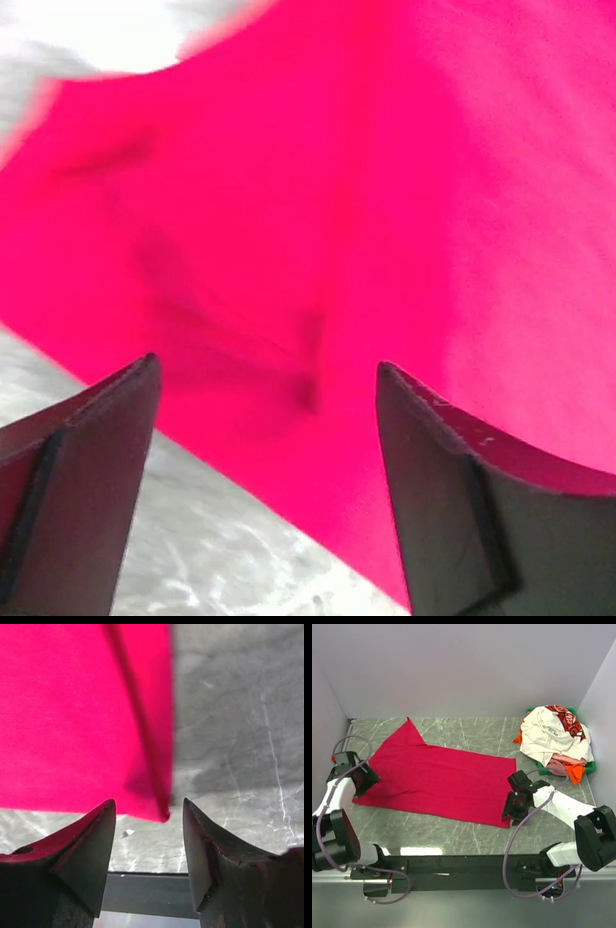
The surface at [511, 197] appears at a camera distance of 22.8 cm.
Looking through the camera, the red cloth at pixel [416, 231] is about 22.1 cm away.
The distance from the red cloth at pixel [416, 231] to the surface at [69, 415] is 16.6 cm.
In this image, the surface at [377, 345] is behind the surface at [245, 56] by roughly 5.8 cm.
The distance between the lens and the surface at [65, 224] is 17.7 cm.
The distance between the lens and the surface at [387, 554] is 27.7 cm.
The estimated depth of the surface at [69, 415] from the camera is 9.6 cm.
